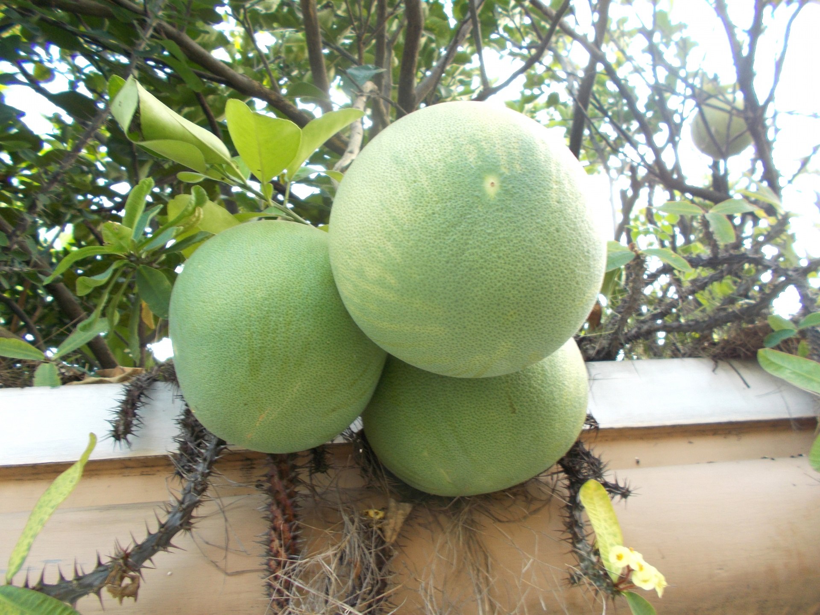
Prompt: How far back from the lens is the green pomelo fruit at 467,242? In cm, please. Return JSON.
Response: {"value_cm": 36.4}

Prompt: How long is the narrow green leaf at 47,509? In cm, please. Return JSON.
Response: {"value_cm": 10.3}

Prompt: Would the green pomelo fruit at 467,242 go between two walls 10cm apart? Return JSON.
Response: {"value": false}

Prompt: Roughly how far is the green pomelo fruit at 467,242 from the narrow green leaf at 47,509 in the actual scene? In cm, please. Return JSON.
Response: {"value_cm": 29.8}

